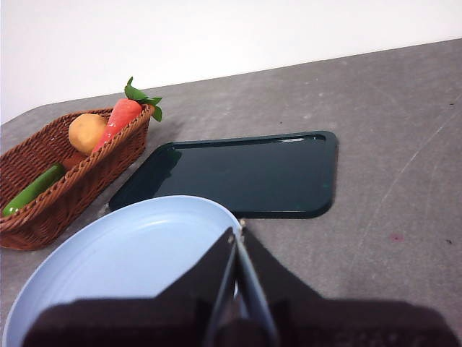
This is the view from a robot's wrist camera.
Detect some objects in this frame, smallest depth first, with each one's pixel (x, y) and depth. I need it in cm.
brown wicker basket: [37, 224]; 32.9 cm
black tray: [292, 176]; 36.5 cm
green cucumber: [55, 172]; 45.0 cm
red carrot: [125, 110]; 47.8 cm
yellow potato: [84, 132]; 48.3 cm

